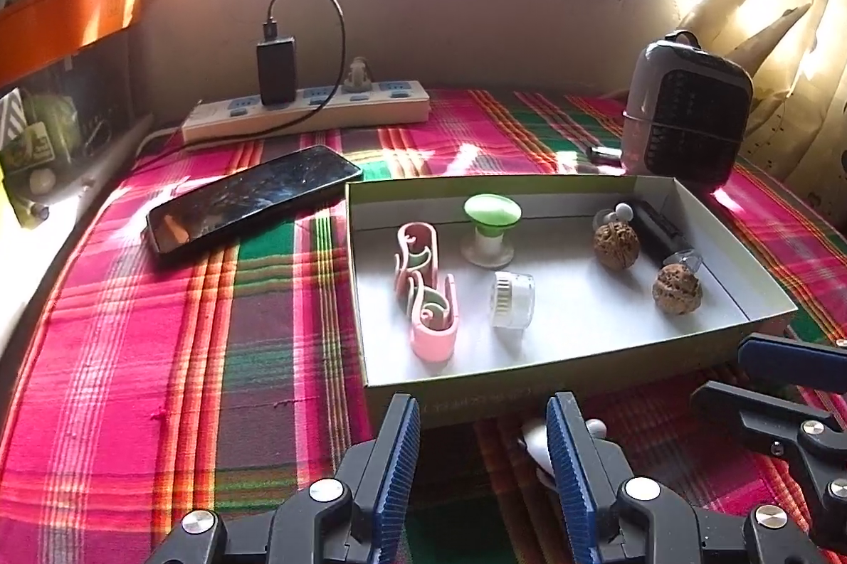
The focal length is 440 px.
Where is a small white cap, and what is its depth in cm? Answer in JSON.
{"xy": [512, 299], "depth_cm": 20.5}
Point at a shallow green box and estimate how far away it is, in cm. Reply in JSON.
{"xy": [552, 380], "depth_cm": 17.3}
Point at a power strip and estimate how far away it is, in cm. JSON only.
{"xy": [372, 112], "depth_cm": 39.6}
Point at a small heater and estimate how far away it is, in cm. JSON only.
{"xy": [687, 124], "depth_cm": 32.4}
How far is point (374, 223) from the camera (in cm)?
26.6
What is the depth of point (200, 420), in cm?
16.1
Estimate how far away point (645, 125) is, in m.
0.33
